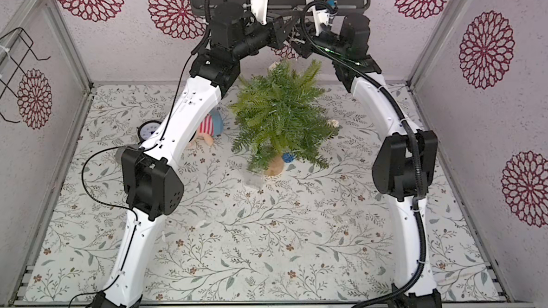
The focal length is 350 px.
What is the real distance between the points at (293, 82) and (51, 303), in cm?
76.2
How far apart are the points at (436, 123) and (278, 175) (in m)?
0.598
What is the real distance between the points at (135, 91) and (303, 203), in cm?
68.8
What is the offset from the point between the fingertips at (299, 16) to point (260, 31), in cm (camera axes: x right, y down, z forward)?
-9.3, 4.7, -5.9
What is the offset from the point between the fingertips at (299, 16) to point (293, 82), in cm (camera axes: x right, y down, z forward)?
-0.8, 14.5, 2.8
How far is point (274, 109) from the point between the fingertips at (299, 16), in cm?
21.5
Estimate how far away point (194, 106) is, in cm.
62.5
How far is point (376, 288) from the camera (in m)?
0.812
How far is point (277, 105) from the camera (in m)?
0.768
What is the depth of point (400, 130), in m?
0.646
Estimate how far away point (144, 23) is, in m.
1.093
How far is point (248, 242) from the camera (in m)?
0.880
